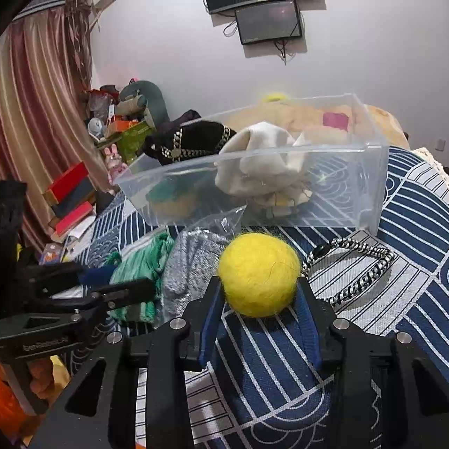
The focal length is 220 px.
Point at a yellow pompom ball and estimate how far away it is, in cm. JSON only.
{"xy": [258, 266], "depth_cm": 10.7}
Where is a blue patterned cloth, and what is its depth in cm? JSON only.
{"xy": [260, 397], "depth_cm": 9.4}
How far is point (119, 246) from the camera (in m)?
0.235
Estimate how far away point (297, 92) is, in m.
1.223
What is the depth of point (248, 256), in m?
0.112
